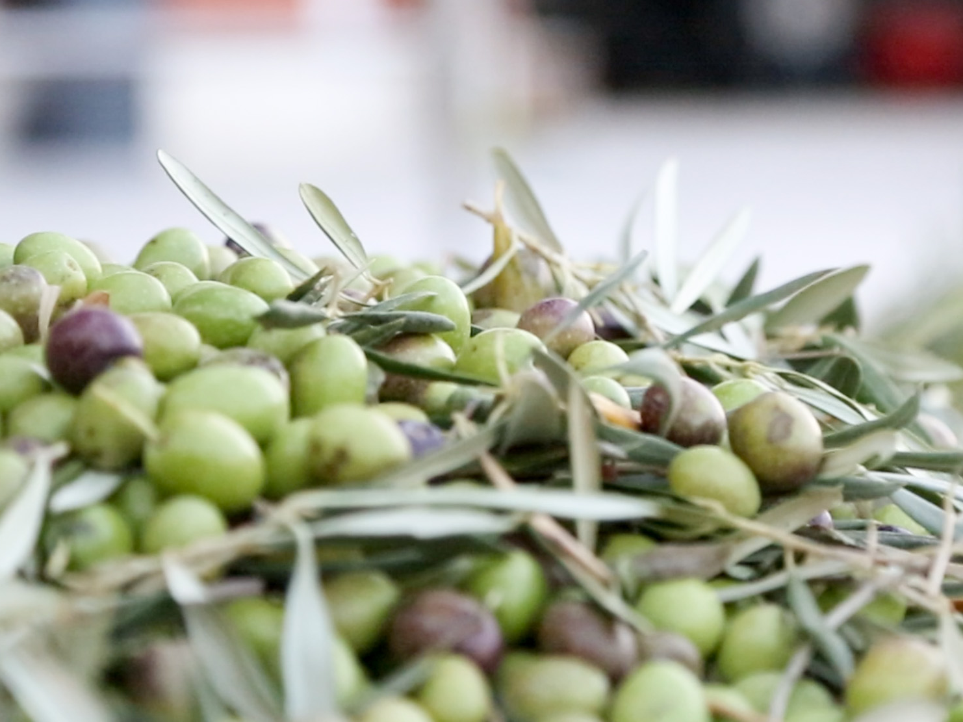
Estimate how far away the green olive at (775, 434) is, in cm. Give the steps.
Edges: (775, 391), (775, 489)
Actual span ~ 2.0 cm
Apparent span = 489 - 391 = 98 px
Focal length ~ 3630 px
Distance from the camera = focal length * actual span / apparent span = 3630 * 2.0 / 98 = 74.1 cm
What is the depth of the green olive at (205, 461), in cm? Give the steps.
Edges: (146, 446), (262, 486)
Actual span ~ 2.4 cm
Apparent span = sqrt((262 - 146)**2 + (486 - 446)**2) = 123 px
Distance from the camera = focal length * actual span / apparent span = 3630 * 2.4 / 123 = 70.8 cm
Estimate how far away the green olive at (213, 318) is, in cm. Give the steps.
Edges: (173, 298), (255, 327)
Actual span ~ 1.8 cm
Apparent span = sqrt((255 - 173)**2 + (327 - 298)**2) = 87 px
Distance from the camera = focal length * actual span / apparent span = 3630 * 1.8 / 87 = 75.1 cm
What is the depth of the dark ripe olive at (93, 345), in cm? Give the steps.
Edges: (47, 370), (129, 319)
Actual span ~ 1.9 cm
Apparent span = sqrt((129 - 47)**2 + (370 - 319)**2) = 97 px
Distance from the camera = focal length * actual span / apparent span = 3630 * 1.9 / 97 = 71.1 cm
